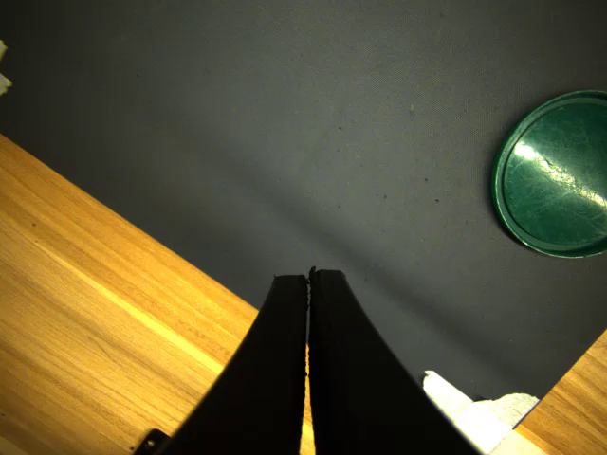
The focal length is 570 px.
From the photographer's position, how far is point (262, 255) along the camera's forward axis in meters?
0.32

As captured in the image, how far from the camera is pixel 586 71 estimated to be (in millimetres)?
305

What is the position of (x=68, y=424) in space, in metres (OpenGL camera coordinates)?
(-0.142, -0.117, -0.349)

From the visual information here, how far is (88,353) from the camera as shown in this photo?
343 mm

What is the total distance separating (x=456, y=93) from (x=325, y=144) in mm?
74

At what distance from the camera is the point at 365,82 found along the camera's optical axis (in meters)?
0.31

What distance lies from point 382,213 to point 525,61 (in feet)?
0.36

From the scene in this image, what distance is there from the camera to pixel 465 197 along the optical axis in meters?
0.32

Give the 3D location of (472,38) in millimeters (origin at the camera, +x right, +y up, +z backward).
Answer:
(87, 99, -303)

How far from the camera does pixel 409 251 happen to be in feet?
1.06

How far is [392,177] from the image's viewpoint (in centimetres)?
31.5

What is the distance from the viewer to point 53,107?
306mm

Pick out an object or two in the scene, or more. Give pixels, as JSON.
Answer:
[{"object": "green lid", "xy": [560, 174]}]

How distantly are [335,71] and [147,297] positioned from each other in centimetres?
16.7

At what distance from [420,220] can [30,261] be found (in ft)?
0.73
